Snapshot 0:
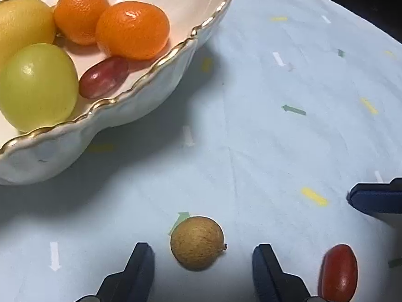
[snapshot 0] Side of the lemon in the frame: left.
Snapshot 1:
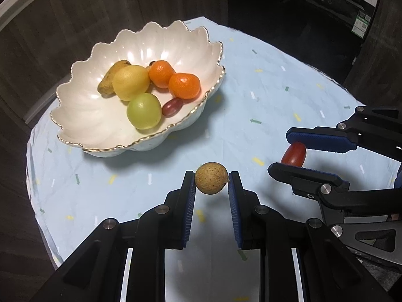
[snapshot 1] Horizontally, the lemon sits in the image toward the left.
